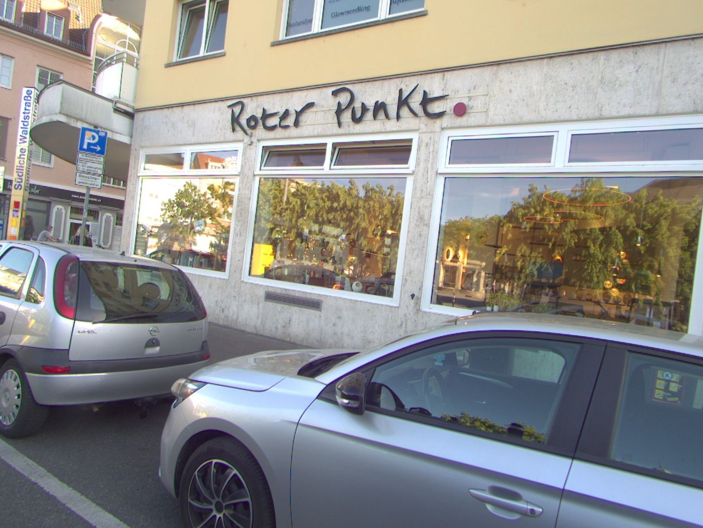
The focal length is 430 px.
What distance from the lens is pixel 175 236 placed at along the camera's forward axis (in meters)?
9.95

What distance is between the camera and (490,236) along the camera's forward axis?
11300 mm

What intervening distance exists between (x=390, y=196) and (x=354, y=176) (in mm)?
4660

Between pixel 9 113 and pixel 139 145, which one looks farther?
pixel 9 113

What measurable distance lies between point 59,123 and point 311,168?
5.75 meters

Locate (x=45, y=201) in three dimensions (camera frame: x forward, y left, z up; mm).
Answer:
(23493, 16721, 3270)

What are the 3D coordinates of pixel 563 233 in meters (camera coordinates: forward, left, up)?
(14.85, -7.20, 0.98)

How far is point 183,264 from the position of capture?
9273 mm

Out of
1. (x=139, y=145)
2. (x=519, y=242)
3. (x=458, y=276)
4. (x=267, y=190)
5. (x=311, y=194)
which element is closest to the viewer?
(x=267, y=190)

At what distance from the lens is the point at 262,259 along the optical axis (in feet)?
28.2

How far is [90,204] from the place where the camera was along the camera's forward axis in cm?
2483

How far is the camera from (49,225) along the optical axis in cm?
2368

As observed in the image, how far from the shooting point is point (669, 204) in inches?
360

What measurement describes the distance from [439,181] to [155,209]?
23.7ft

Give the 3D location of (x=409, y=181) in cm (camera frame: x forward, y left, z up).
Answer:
(666, -88, 121)

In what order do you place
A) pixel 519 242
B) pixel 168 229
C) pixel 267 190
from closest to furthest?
pixel 267 190 → pixel 168 229 → pixel 519 242

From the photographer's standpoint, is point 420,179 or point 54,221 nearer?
point 420,179

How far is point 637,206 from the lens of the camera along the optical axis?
11.9m

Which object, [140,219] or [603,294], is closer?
[140,219]

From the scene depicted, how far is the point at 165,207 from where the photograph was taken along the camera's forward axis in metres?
10.8

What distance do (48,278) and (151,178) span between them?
7.21m

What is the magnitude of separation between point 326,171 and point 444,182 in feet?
6.84

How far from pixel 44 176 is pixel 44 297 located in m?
25.3
